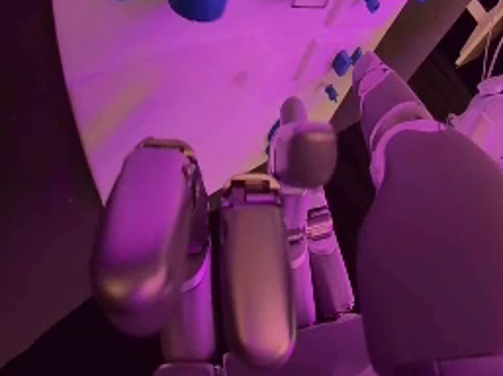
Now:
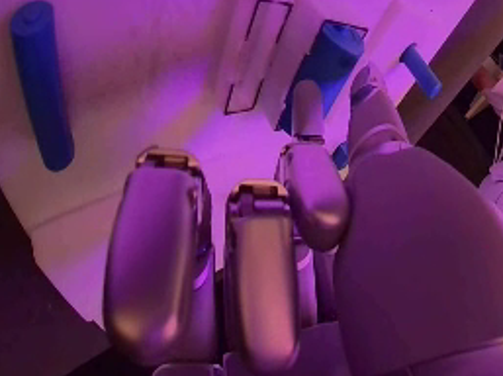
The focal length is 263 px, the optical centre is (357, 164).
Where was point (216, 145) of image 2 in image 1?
[240, 20]
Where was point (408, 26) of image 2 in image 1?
out of view
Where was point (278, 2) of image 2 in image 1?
out of view
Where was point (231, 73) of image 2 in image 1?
out of view
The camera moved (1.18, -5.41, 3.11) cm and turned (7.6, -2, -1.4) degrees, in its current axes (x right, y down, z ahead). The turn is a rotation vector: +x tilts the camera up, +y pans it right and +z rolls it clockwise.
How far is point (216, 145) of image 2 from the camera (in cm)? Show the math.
Match in image 1: (240, 20)
Lens distortion: too large to triangulate
Depth by eye ≈ 15.4 cm
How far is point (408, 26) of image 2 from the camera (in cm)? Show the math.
Match in image 1: out of view, so can't triangulate
Depth by eye ≈ 21.3 cm
